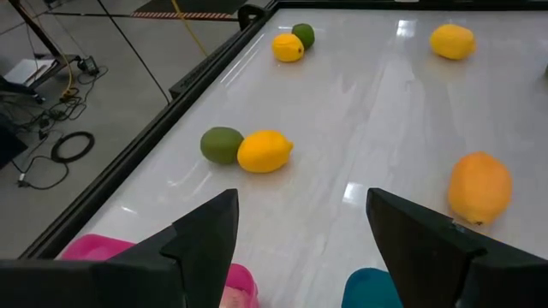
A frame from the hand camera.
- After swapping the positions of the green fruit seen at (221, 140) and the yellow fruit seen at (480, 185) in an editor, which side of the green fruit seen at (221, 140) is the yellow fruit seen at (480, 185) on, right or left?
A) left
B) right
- A
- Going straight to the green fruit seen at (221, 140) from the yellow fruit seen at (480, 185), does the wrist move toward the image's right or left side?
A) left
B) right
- A
